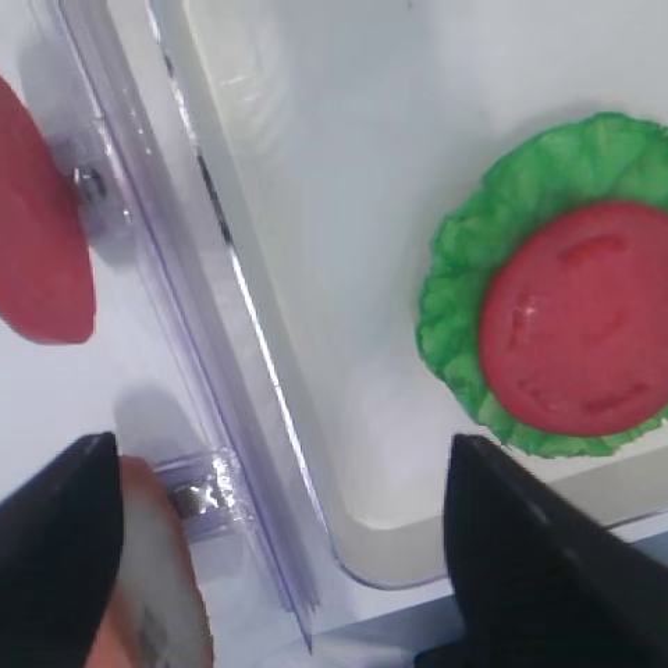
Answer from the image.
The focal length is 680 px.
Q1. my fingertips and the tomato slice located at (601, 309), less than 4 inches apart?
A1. No

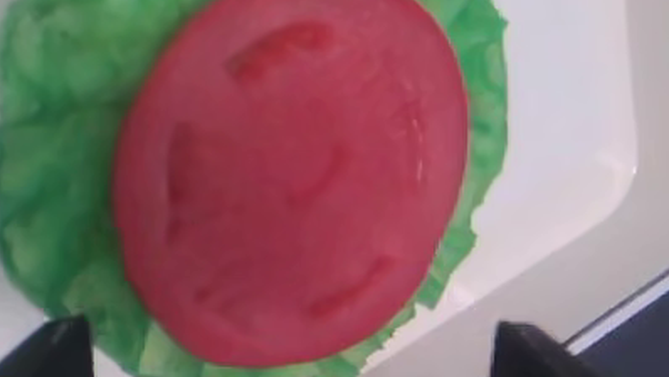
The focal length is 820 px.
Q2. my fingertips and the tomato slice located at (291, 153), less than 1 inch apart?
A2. No

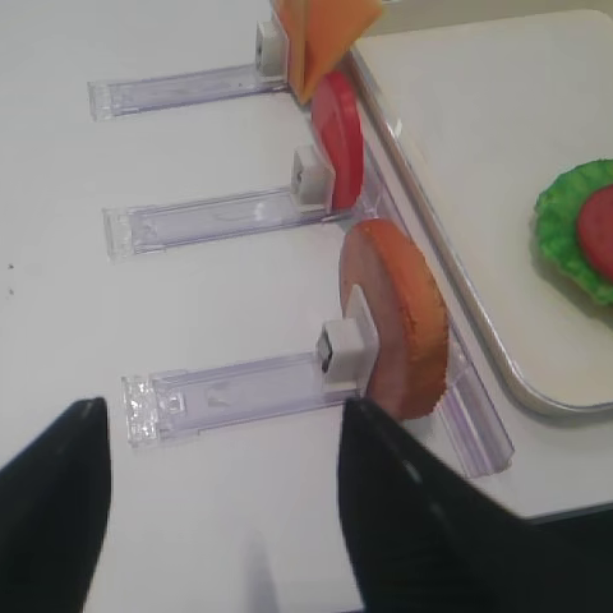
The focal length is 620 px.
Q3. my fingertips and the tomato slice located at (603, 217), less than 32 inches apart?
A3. Yes

